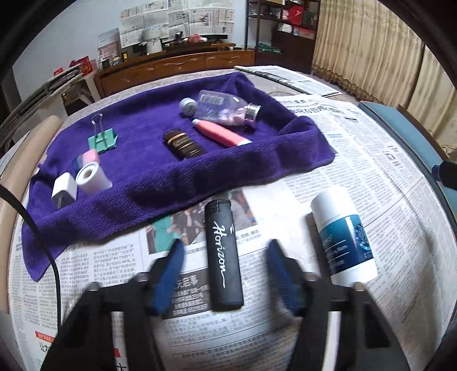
Before I do anything, I need to know how wide the black lighter is. Give it in centimetres. Format: JSON
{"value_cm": 2.0}

How far away does the purple towel sit from the point where this was shot in centimetres? Format: JSON
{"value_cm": 11.7}

